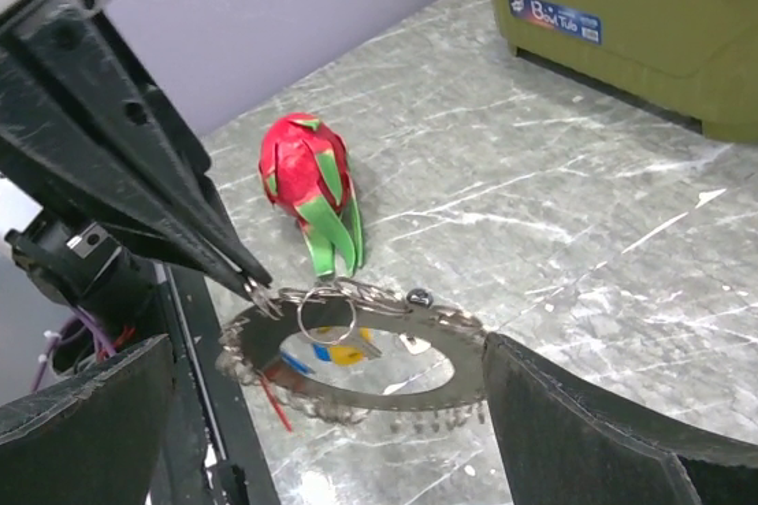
Input: How much do the fingers need to go left or right to get in line with the green bin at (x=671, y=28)?
1: left: 10.1 in 2: right: 10.1 in
Output: 2
Input: What is the remaining forward travel for the fingers to reach the green bin?
1: 27.2 in 2: 6.5 in 3: 13.3 in
Output: 3
